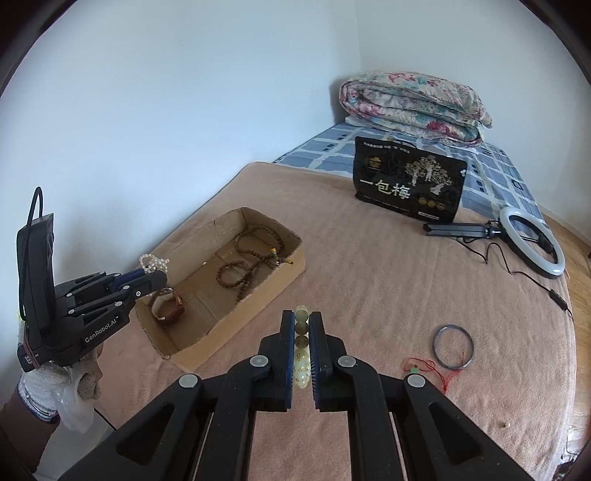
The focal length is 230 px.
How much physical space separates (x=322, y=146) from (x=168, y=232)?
25.28 inches

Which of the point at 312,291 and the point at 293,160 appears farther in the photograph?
the point at 293,160

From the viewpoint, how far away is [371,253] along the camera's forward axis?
0.385m

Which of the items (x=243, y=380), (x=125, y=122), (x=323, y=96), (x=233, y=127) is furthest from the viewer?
(x=323, y=96)

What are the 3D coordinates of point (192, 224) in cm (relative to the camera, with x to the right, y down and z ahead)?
(-24.9, -7.7, 49.9)

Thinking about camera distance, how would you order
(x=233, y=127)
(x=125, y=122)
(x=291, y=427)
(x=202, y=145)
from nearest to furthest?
1. (x=291, y=427)
2. (x=125, y=122)
3. (x=202, y=145)
4. (x=233, y=127)

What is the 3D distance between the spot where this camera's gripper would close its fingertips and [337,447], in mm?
194

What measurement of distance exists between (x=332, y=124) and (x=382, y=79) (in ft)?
1.222

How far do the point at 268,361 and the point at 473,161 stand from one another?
1.067 meters

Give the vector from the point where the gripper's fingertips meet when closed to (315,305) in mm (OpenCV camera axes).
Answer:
(26, 34, 199)

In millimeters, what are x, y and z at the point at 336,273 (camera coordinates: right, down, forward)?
(64, 26, 365)

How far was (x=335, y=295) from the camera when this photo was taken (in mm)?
337

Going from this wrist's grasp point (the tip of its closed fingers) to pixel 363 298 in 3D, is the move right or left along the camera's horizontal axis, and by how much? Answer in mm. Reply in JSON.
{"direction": "right", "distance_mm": 98}

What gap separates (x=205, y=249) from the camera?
398mm

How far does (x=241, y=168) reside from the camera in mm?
639

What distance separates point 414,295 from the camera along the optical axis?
31.6cm

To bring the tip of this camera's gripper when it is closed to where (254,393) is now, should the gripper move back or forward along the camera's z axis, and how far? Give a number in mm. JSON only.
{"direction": "back", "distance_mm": 63}

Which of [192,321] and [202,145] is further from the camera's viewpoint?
[202,145]

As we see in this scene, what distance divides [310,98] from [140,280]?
94.7cm

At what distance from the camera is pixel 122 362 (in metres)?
0.274

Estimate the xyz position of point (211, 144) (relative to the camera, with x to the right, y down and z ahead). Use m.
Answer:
(-0.224, -0.293, 0.514)

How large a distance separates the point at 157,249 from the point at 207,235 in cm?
16.4

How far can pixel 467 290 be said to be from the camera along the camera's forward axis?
0.999ft

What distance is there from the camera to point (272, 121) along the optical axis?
0.671 meters

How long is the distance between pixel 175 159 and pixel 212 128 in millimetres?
134

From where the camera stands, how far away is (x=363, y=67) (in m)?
1.055

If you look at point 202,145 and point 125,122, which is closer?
point 125,122
